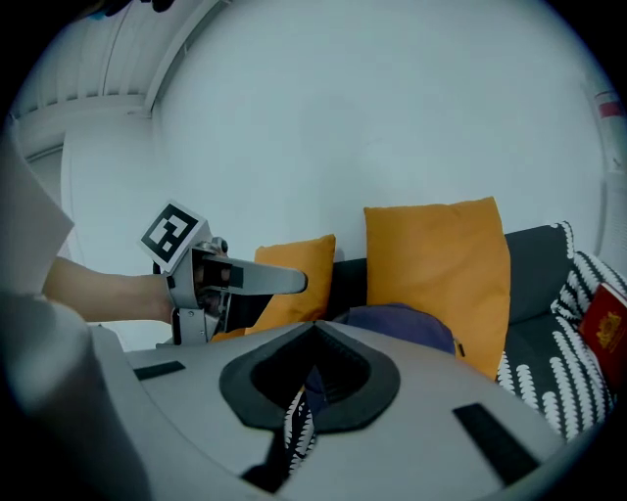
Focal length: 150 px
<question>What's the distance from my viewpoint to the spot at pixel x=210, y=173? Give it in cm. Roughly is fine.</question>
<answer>Maybe 71 cm.</answer>
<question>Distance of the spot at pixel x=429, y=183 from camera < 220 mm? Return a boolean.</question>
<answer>False</answer>
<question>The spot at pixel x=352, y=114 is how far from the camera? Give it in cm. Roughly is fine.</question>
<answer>It's roughly 38 cm from the lens.</answer>
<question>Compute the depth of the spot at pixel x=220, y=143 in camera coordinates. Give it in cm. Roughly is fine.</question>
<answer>I'd say 62 cm.</answer>
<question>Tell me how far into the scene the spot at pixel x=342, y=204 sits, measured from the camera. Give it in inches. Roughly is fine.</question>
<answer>Approximately 20 in.</answer>
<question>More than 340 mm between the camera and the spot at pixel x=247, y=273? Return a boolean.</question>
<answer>False</answer>
